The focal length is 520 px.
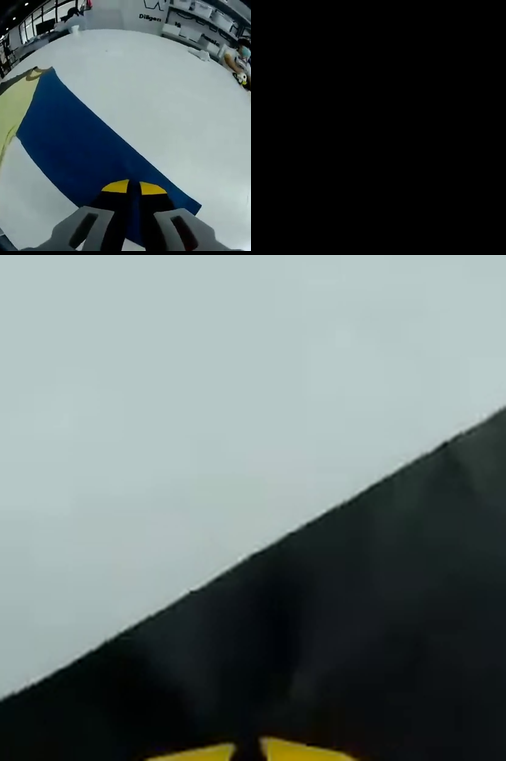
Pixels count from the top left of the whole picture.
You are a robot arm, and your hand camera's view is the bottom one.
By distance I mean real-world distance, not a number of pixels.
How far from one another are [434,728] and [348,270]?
0.637 ft

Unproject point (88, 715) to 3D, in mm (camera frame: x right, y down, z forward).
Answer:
(-43, 55, 125)

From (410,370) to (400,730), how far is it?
0.432 feet

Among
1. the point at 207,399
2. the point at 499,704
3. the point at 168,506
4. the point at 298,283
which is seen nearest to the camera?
the point at 499,704

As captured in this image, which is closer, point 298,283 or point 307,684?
point 307,684

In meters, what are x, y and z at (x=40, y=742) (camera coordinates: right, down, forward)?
(-0.056, 0.062, 0.119)

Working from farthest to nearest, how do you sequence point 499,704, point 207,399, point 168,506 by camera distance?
point 207,399, point 168,506, point 499,704

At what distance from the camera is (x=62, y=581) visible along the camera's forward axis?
0.146 metres

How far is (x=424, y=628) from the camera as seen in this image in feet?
0.464

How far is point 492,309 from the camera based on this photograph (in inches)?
8.37

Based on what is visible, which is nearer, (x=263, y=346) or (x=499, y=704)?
(x=499, y=704)

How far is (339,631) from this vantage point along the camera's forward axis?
0.140 m

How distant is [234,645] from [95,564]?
48 mm

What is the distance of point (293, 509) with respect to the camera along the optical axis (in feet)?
0.525

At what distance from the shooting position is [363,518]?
0.158 meters

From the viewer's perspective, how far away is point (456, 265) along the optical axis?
0.749 feet

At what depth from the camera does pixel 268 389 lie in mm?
182

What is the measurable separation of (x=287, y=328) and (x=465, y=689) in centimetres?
14.7

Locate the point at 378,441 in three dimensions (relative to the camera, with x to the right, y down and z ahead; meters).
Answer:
(0.043, -0.023, 0.173)

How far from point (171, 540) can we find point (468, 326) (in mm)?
158

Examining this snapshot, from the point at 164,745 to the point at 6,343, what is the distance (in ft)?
0.561

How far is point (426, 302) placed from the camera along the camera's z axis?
211mm

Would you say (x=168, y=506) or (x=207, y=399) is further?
(x=207, y=399)
